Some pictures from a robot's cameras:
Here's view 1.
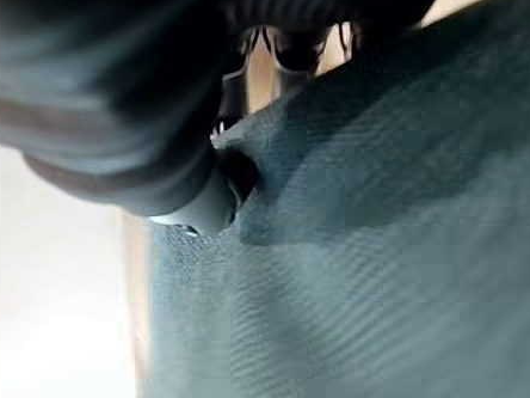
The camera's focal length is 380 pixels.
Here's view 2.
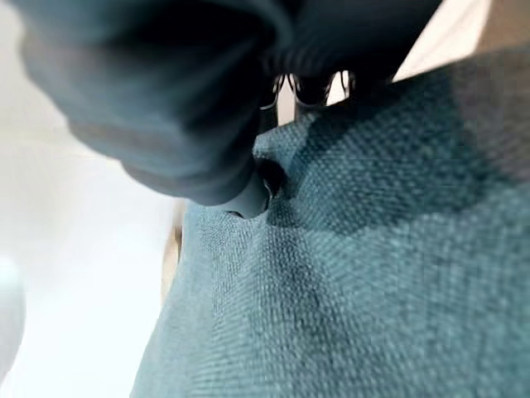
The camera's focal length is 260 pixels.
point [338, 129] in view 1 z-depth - 10.0cm.
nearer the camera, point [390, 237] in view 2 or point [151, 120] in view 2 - Point [151, 120] in view 2.
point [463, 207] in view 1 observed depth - 7.9cm.
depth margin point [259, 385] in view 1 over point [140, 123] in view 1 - 3.9cm.
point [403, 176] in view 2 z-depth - 7.6cm.
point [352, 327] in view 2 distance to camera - 7.8cm.
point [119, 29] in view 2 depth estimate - 3.9cm.
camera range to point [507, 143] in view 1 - 7.8cm.
